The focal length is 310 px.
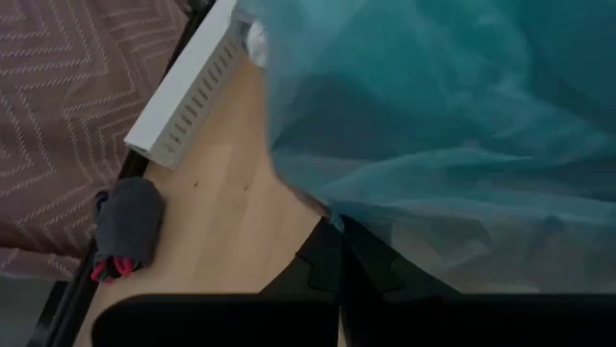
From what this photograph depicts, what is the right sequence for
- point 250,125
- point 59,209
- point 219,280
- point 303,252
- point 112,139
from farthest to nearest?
point 112,139 → point 59,209 → point 250,125 → point 219,280 → point 303,252

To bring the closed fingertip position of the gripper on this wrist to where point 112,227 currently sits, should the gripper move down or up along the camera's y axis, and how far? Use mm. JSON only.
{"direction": "down", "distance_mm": 37}

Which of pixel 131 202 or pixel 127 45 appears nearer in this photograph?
pixel 131 202

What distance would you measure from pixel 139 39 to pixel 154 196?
1011mm

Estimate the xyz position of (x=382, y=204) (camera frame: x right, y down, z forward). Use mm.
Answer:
(23, 9, 101)

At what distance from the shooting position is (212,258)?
0.35 m

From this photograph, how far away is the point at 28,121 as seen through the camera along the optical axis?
0.81 meters

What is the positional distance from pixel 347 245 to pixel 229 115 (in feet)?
1.24

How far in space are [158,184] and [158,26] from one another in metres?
1.02

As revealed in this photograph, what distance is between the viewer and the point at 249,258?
33.6 cm

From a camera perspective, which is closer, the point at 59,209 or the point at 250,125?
the point at 250,125

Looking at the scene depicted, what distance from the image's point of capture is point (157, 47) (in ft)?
3.89

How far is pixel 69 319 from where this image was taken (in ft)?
1.15

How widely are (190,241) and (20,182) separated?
0.74m

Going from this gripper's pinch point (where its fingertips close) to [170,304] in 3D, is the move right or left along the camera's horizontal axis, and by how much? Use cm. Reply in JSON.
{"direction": "left", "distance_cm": 2.6}

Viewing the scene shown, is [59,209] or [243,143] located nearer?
[243,143]

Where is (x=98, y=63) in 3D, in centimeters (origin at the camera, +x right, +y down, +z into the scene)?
(-66.4, -35.5, 96.8)

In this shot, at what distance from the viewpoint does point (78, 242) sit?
2.991 ft

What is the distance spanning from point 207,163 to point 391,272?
37.0 centimetres

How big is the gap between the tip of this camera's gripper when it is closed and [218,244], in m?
0.28

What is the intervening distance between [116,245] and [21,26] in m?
0.83

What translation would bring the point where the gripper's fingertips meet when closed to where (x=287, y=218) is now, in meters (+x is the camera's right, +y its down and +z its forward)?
(-0.035, 0.027, 0.234)

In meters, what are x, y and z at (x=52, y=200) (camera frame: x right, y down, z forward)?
(-0.707, 0.065, 0.845)

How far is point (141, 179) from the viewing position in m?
0.37

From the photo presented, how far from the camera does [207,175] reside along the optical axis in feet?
1.30

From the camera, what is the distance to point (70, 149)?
918mm

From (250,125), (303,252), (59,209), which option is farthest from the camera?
(59,209)
